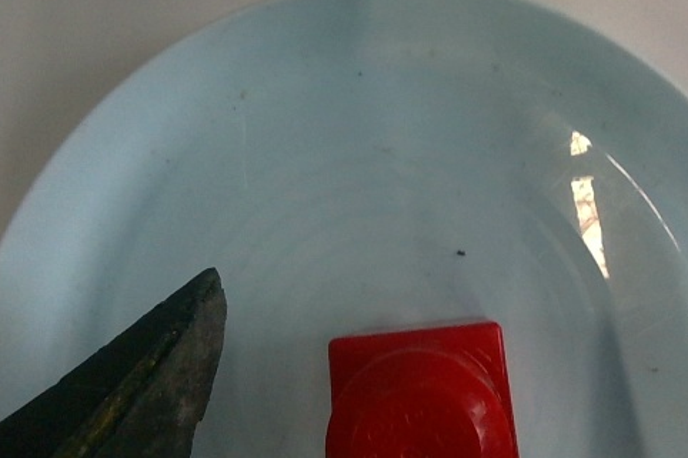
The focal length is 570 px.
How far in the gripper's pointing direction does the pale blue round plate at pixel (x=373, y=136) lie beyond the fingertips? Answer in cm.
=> 5.3cm
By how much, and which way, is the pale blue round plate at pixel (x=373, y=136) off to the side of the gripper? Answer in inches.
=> left: 0.8in
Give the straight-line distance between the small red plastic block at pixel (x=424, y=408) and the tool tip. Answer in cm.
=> 2.3cm
